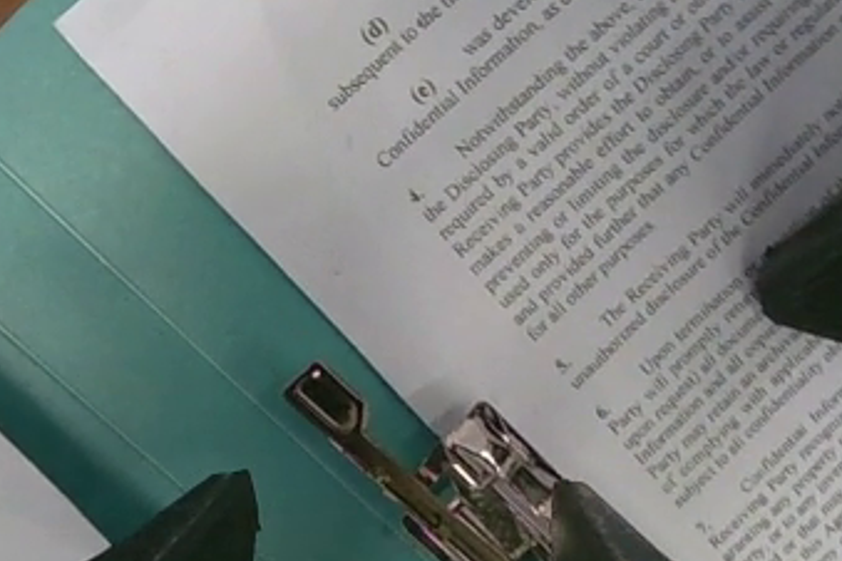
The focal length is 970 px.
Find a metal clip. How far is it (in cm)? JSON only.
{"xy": [478, 502], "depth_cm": 18.2}
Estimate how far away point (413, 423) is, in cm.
18.3
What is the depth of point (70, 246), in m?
0.165
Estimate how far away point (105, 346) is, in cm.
16.9
